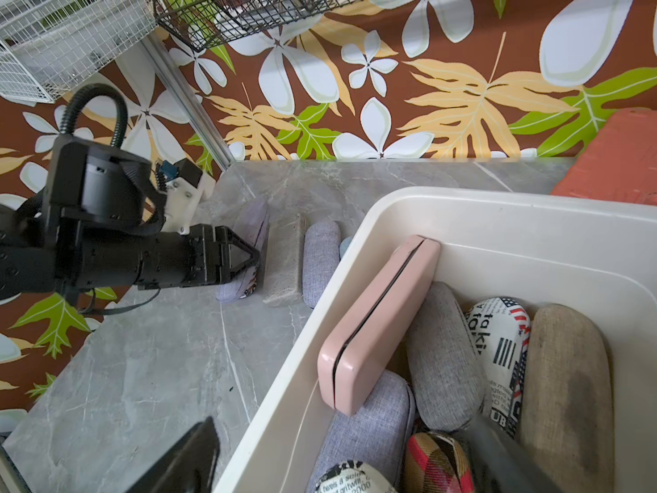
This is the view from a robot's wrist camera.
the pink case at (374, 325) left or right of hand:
Right
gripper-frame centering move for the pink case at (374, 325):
Right: 1.1in / down: 1.7in
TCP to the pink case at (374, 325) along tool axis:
4.5in
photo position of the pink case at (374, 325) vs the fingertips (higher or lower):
Higher
